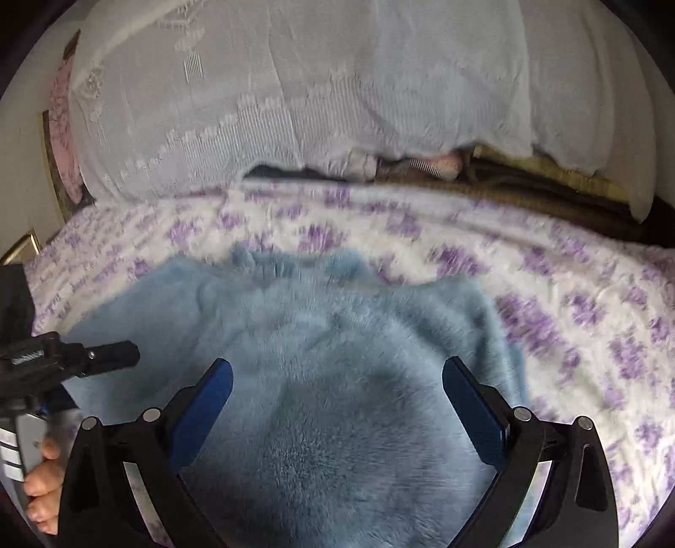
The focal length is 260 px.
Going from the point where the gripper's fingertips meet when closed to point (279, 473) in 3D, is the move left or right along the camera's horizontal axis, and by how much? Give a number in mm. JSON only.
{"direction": "left", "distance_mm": 31}

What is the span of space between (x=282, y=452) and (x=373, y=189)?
32.8cm

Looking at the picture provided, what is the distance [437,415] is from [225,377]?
0.11 m

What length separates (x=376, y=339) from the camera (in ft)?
0.55

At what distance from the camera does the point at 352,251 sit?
25.2cm

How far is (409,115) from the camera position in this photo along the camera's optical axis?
0.37 m

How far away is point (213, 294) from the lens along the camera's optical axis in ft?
0.68

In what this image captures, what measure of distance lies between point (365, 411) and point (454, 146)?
44.6 centimetres

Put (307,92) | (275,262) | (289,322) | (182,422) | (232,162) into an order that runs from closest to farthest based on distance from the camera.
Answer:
(182,422) < (289,322) < (275,262) < (307,92) < (232,162)

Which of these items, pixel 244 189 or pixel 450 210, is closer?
pixel 450 210

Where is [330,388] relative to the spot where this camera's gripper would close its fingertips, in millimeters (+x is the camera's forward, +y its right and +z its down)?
(11, -6, 20)

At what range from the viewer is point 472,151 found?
38.7 cm

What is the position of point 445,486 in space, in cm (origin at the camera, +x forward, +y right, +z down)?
(9.6, 5.4, 10.0)

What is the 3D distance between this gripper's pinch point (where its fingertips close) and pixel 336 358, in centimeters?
2.7

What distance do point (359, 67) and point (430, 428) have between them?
524 mm

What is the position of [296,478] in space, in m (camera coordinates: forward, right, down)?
(0.104, -0.021, 0.094)

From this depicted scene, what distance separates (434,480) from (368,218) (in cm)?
28.3

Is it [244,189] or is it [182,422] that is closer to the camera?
[182,422]

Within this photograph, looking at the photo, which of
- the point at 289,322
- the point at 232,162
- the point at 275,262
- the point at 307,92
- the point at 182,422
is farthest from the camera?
the point at 232,162

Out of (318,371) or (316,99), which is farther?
(316,99)

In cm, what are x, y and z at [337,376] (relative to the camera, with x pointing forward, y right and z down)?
(14.6, -0.1, 5.1)

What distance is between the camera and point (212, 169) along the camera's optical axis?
0.54 m

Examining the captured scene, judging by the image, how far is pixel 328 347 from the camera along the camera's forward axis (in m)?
0.16

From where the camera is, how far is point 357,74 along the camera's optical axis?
35.5 centimetres

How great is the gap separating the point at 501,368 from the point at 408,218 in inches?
8.31

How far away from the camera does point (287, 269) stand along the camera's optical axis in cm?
23.9

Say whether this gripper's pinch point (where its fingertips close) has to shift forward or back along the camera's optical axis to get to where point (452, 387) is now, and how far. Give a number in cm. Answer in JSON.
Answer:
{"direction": "back", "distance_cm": 3.3}
